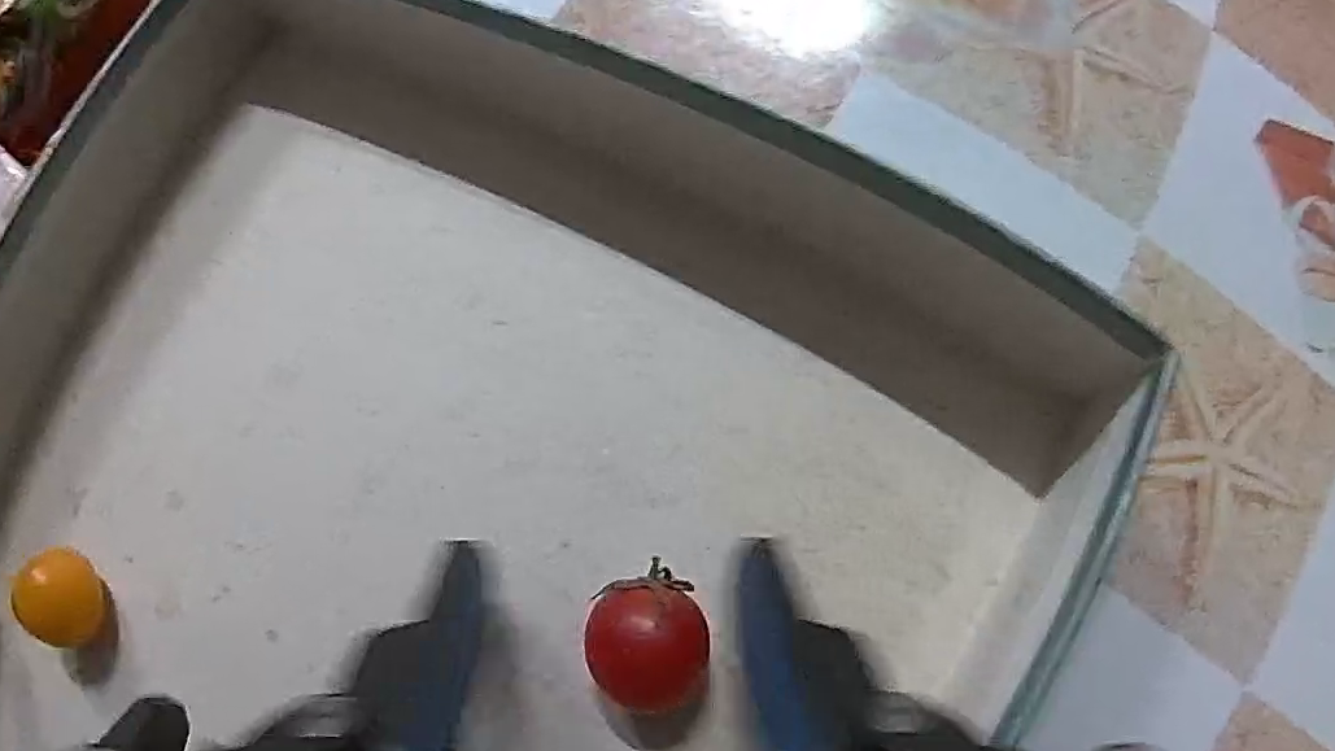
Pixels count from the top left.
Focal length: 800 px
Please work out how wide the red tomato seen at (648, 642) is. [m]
about 0.020 m
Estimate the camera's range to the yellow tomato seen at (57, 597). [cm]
about 12.9 cm
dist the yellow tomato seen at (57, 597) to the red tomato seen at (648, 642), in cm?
about 11.9 cm
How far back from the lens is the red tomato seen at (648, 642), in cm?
about 11.4 cm
